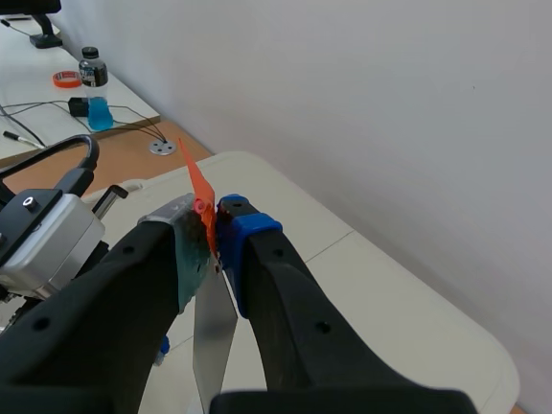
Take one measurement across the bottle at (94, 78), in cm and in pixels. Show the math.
Physical size ≈ 22.1 cm
Endpoints: (89, 47), (103, 129)
Size in the image = √((103 − 89)² + (129 − 47)²) = 83 px
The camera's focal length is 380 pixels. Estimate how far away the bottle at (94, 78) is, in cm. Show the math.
Depth = focal length × physical size ÷ size in the image = 380 × 22.1 ÷ 83 = 101.2 cm
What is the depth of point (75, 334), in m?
0.063
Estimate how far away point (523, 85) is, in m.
0.464
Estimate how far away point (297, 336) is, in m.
0.064
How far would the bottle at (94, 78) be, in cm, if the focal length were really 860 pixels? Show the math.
Depth = focal length × physical size ÷ size in the image = 860 × 22.1 ÷ 83 = 229.0 cm
